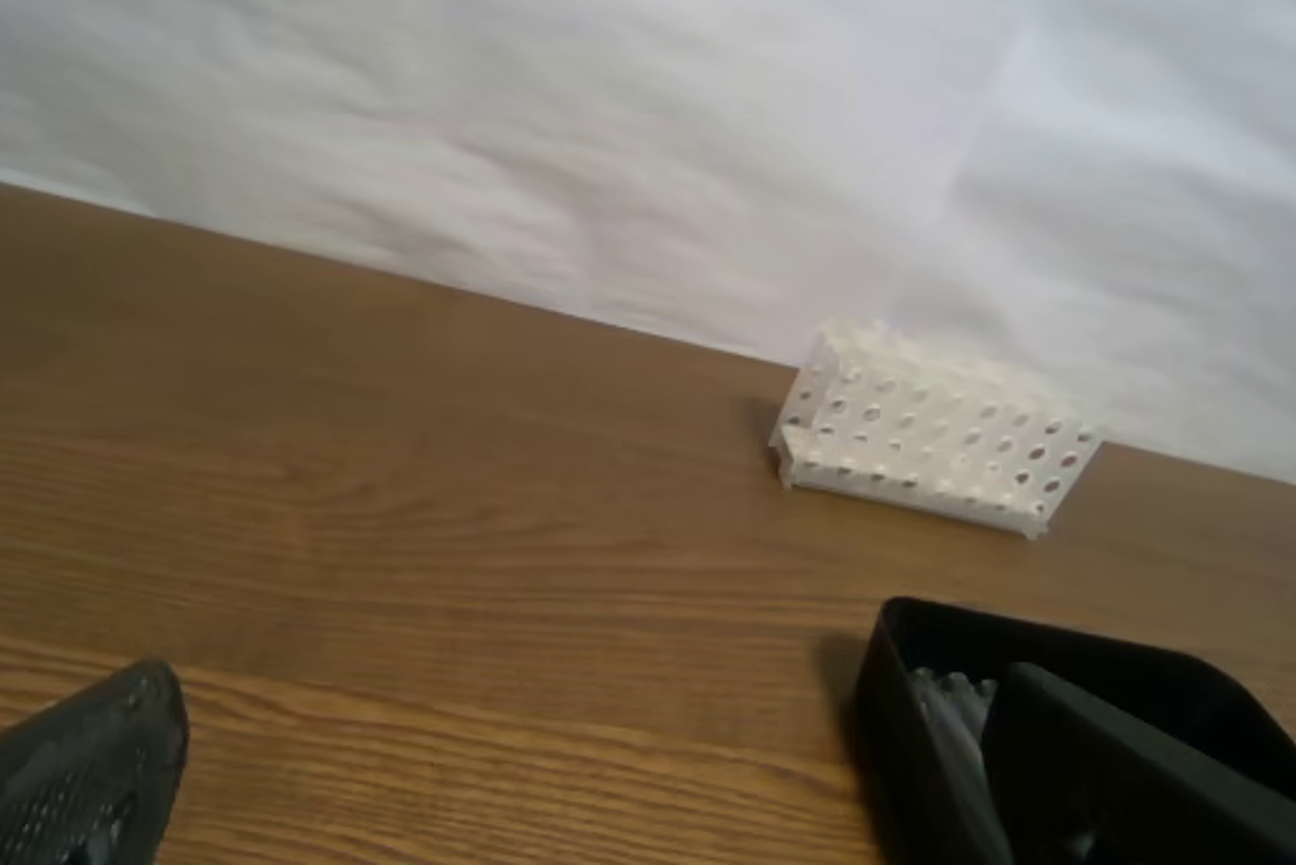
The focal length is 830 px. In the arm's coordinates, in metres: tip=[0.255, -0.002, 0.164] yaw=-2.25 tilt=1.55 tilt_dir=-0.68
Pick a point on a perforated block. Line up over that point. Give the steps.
Perforated block: at (932, 429)
Where the gripper would land: below the image
Gap right in the image ~ 0.221 m
Gap up in the image ~ 0.370 m
Image right, in the arm's axes = (cos(yaw), sin(yaw)) = (cos(-2.25), sin(-2.25)) = (-0.628, -0.778)
Image up, in the arm's axes = (-sin(yaw), cos(yaw)) = (0.778, -0.628)
Move = gap right * image right + gap up * image up = 0.221 * (-0.628, -0.778) + 0.370 * (0.778, -0.628) = (0.149, -0.404) m
New position = tip + move = (0.255, -0.002) + (0.149, -0.404) = (0.404, -0.406) m
Distance to move = sqrt(0.149**2 + (-0.404)**2) = 0.431 m
Already lined up (within 0.02 m)? 0.431 >= 0.02, so no
